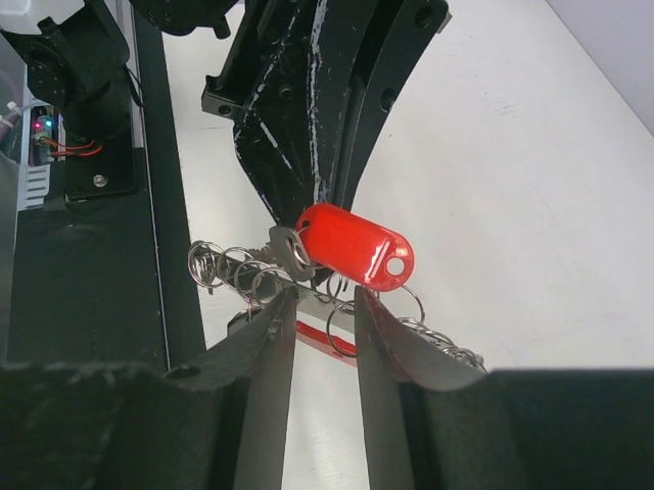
Find the depth of the spot at pixel 123,273. In millimeters, please. Number only. 389
Find the depth of the red oblong tag at 357,248. In millimeters, please. Number only. 149
Find the depth of the spot at pixel 384,31. In millimeters, please. Number only. 154
Find the depth of the spot at pixel 126,273. In millimeters, please. Number only. 390
Find the depth of the spot at pixel 446,443. In millimeters, please. Number only. 46
Find the depth of the spot at pixel 371,275. In millimeters, please. Number only. 146
